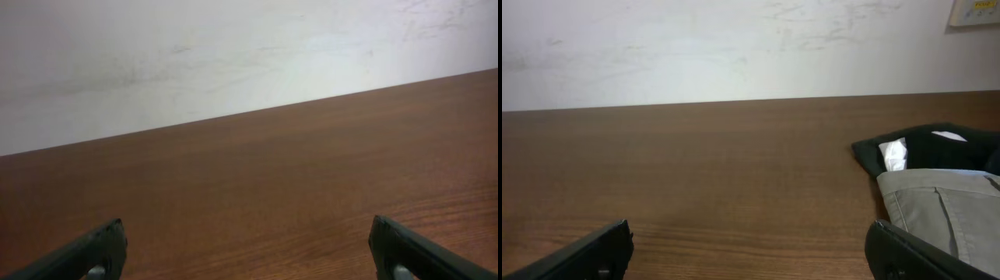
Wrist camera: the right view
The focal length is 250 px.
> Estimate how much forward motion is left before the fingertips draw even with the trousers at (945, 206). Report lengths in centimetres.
13.7 cm
